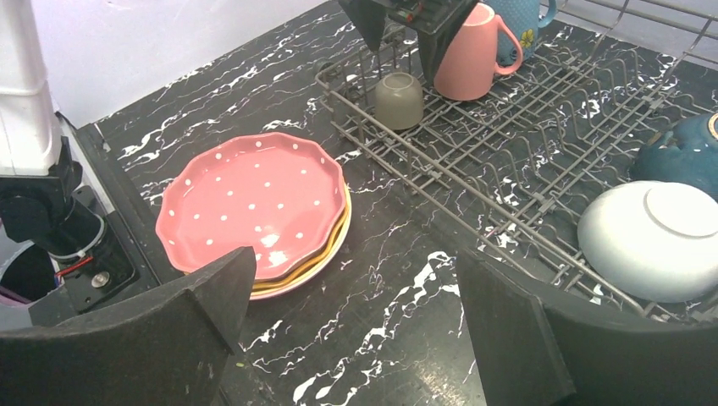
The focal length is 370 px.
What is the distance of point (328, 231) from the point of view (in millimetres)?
357

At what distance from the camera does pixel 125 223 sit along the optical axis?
0.471 meters

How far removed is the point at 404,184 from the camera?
453 millimetres

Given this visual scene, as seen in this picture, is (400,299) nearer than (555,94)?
Yes

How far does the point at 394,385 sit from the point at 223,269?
0.841 ft

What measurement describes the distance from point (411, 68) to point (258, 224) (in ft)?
1.214

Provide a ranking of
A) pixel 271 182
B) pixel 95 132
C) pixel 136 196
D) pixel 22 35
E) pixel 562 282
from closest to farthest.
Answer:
pixel 22 35, pixel 562 282, pixel 271 182, pixel 136 196, pixel 95 132

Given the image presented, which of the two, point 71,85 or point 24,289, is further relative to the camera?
point 71,85

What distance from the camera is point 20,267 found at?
45.1cm

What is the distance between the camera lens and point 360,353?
13.35 inches

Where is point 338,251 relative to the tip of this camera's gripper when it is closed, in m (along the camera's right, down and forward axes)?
(-0.016, 0.032, 0.257)

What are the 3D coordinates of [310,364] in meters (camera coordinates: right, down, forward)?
(-0.046, 0.146, 0.339)

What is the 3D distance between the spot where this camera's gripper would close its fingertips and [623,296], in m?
0.225

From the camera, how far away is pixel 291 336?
14.02 inches

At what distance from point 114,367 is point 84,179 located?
0.597m

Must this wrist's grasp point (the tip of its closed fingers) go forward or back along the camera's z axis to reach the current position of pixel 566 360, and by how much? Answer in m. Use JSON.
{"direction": "back", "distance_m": 0.078}

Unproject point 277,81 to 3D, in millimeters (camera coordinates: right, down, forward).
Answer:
(-138, -211, 616)

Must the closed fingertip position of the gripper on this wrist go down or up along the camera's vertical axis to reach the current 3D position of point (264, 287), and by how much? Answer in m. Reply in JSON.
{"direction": "down", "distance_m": 0.058}

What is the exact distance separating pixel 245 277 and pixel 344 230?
0.246 metres

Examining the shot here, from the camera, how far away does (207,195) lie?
0.407m

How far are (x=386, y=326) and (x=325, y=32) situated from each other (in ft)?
1.875

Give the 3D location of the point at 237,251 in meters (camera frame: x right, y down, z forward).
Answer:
(-0.045, 0.016, 0.135)

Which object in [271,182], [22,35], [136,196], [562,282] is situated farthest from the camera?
[136,196]

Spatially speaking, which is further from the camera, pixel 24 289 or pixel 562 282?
pixel 24 289

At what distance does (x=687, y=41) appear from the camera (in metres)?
0.517

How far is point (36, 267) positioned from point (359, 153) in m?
0.428

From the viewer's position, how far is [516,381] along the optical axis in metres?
0.093
